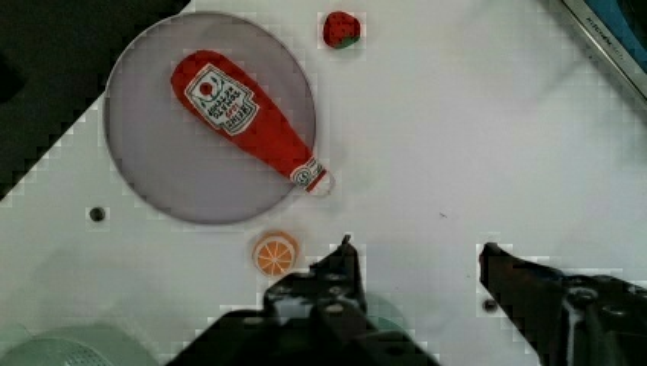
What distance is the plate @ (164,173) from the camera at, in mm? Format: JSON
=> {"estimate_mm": 536}
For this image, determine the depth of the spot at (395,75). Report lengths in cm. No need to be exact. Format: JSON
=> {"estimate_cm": 55}
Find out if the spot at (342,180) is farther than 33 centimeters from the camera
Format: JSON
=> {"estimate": true}
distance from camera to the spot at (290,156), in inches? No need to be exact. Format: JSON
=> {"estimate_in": 20}
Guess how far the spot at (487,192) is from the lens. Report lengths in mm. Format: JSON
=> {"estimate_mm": 558}
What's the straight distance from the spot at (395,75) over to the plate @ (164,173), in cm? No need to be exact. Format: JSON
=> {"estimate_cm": 29}
